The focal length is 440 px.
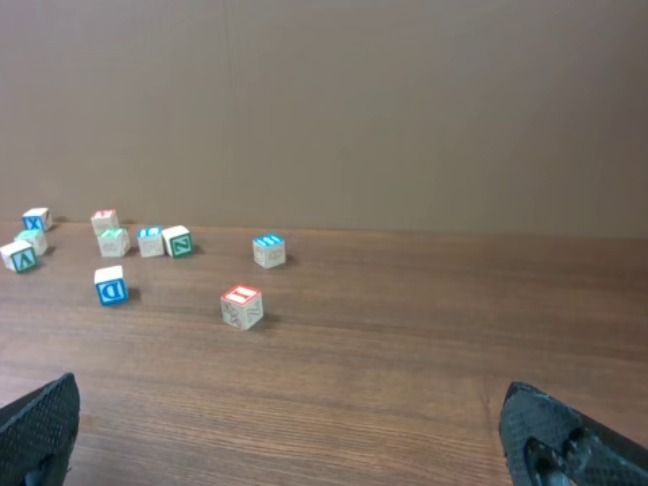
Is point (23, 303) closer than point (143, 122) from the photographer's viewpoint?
Yes

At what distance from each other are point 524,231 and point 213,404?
18.66 inches

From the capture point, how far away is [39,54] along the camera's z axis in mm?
584

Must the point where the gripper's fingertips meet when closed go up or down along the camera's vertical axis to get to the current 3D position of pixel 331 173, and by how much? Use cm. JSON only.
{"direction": "up", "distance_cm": 13.1}

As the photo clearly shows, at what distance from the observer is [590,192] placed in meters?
0.581

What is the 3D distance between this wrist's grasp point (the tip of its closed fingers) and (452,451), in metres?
0.253

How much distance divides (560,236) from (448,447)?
0.410m

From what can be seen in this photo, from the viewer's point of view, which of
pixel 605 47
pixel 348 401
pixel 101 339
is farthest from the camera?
pixel 605 47

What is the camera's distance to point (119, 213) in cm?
68.5

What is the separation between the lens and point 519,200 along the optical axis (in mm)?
597

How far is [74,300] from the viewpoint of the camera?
48.0 cm

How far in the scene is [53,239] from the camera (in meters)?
0.635

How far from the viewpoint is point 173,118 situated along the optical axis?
1.975ft

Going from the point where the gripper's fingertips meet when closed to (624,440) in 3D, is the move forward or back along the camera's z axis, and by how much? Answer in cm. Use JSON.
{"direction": "back", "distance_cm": 2.3}

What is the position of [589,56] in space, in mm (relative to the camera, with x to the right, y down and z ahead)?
(298, -211, 514)

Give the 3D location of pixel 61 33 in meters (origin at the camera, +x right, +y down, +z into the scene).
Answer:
(-0.359, -0.288, 0.568)

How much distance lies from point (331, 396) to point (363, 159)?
34.4 centimetres

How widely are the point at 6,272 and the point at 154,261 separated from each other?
0.197 m

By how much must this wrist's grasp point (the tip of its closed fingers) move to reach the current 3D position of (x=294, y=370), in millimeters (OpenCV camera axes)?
(-18, 75, 280)

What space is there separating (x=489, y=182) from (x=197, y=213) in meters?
0.420

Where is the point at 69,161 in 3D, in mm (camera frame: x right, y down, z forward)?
(-398, -128, 653)

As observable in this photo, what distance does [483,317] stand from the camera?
1.455 ft

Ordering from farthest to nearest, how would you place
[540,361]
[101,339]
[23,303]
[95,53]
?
1. [95,53]
2. [23,303]
3. [101,339]
4. [540,361]

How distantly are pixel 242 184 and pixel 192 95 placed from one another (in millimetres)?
140

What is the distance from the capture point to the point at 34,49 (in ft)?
1.906

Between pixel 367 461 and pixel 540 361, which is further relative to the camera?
pixel 540 361

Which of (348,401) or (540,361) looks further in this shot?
(540,361)
